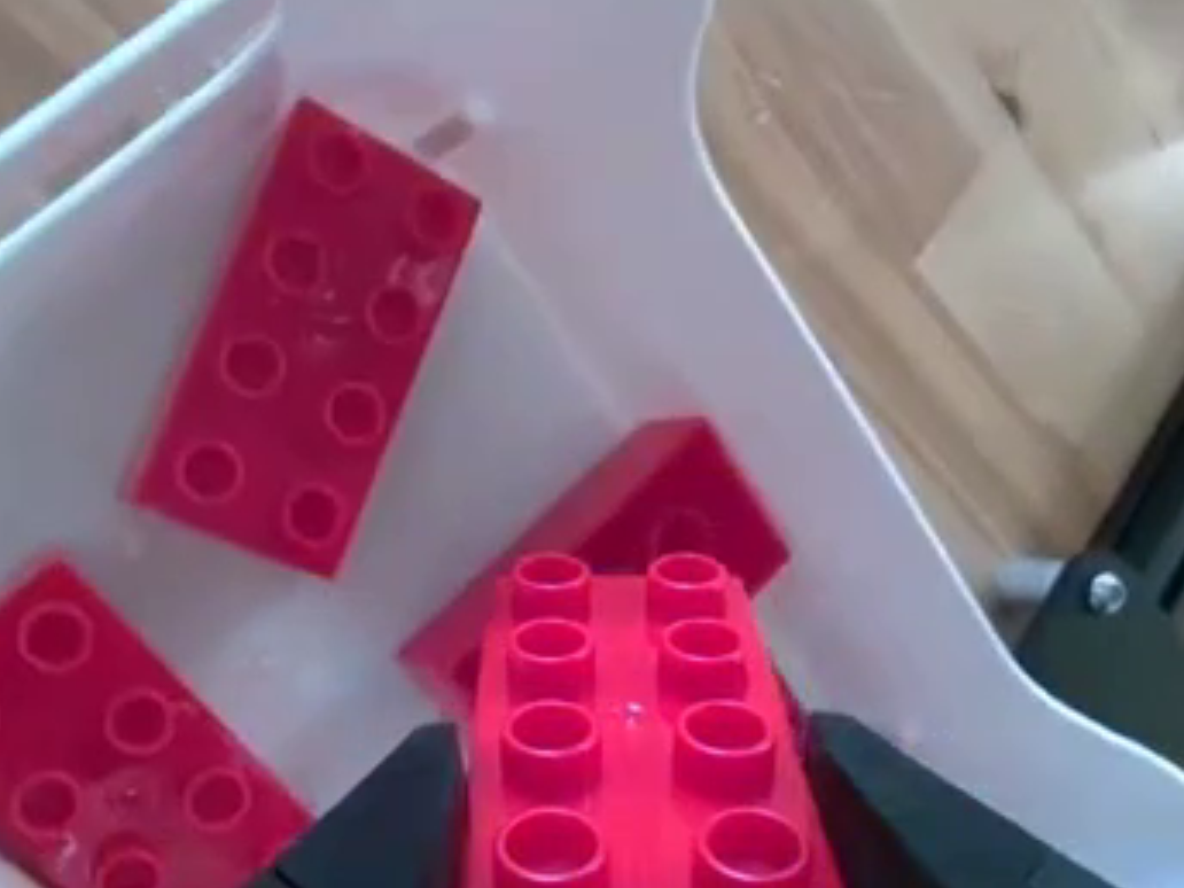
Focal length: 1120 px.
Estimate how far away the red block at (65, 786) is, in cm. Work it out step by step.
Physical size ≈ 3.3 cm
Endpoints: (1, 848), (178, 679)
Size in the image = √((178 - 1)² + (848 - 679)²) = 245 px
Distance = focal length · physical size / size in the image = 1120 · 3.3 / 245 = 15.1 cm
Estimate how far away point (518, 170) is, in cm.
19.7
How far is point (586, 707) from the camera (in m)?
0.108
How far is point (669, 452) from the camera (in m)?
0.193
